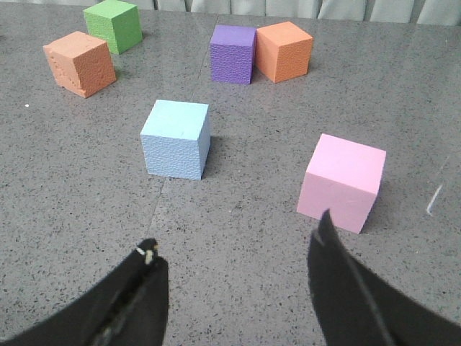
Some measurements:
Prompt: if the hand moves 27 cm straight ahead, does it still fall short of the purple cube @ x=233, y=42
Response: Yes.

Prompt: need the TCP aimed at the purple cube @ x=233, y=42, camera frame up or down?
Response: up

